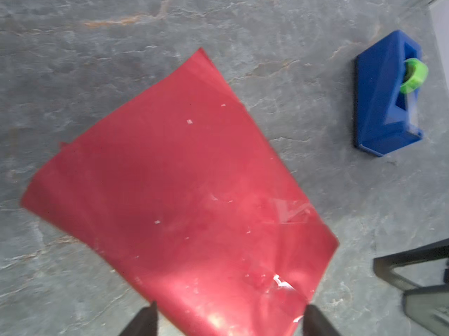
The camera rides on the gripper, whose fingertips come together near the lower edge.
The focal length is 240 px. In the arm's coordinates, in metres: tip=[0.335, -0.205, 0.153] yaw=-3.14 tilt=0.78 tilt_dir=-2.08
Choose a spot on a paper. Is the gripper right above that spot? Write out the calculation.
Paper: pixel (181, 197)
Where the gripper would land: (176, 291)
Error right in the image: about 0.000 m
Error up in the image: about 0.056 m
Image right, in the arm's axes = (cos(yaw), sin(yaw)) = (cos(-3.14), sin(-3.14)) = (-1.000, -0.002)
Image up, in the arm's axes = (-sin(yaw), cos(yaw)) = (0.002, -1.000)
Move = error right * image right + error up * image up = 0.000 * (-1.000, -0.002) + 0.056 * (0.002, -1.000) = (0.000, -0.056) m
Goal = tip + move = (0.335, -0.205) + (0.000, -0.056) = (0.335, -0.261) m
Distance to move = sqrt(0.000^2 + (-0.056)^2) = 0.056 m
Lined up (within 0.02 m)? 0.056 >= 0.02, so no
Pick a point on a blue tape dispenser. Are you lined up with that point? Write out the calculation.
Blue tape dispenser: pixel (386, 99)
Where the gripper would land: (176, 291)
Error right in the image: about 0.293 m
Error up in the image: about 0.207 m
Image right, in the arm's axes = (cos(yaw), sin(yaw)) = (cos(-3.14), sin(-3.14)) = (-1.000, -0.002)
Image up, in the arm's axes = (-sin(yaw), cos(yaw)) = (0.002, -1.000)
Move = error right * image right + error up * image up = 0.293 * (-1.000, -0.002) + 0.207 * (0.002, -1.000) = (-0.293, -0.208) m
Goal = tip + move = (0.335, -0.205) + (-0.293, -0.208) = (0.042, -0.413) m
Distance to move = sqrt((-0.293)^2 + (-0.208)^2) = 0.359 m
Lined up (within 0.02 m)? 0.359 >= 0.02, so no
